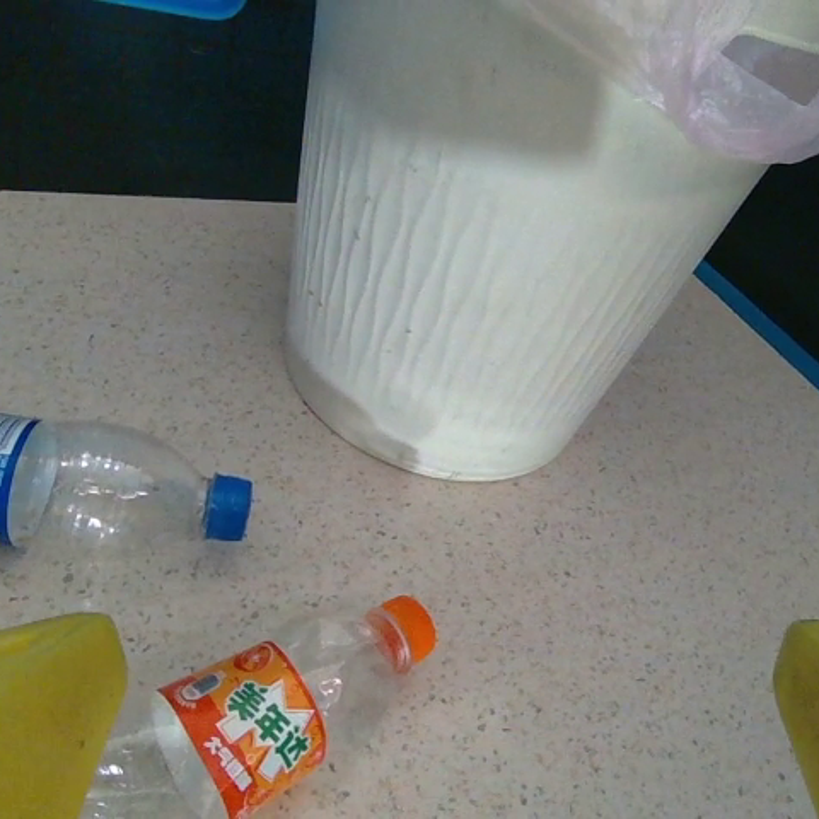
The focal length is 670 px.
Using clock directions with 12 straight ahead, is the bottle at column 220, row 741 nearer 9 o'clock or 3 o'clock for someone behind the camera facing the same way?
9 o'clock

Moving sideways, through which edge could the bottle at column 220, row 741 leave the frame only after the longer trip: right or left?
right

